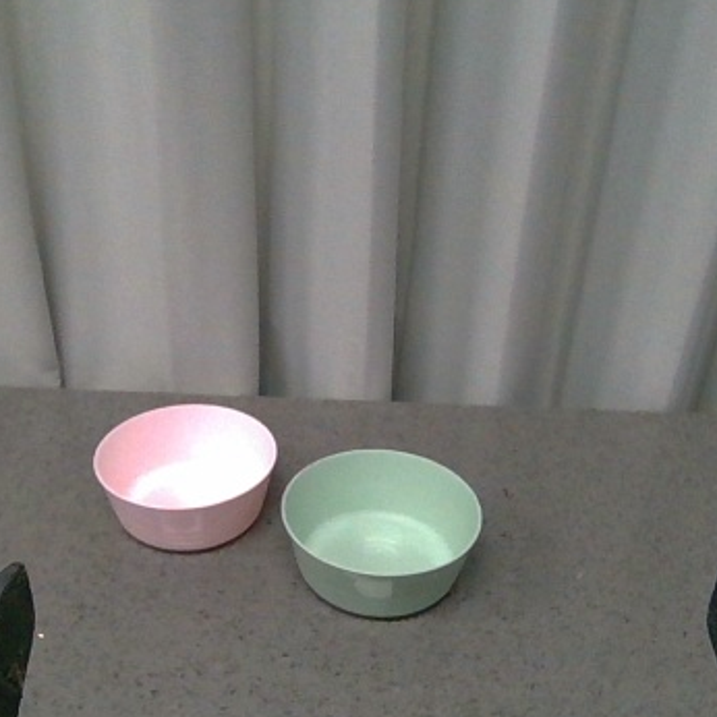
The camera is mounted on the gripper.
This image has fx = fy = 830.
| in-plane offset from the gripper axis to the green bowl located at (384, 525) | 5 cm right; 27 cm down |
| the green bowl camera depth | 54 cm |
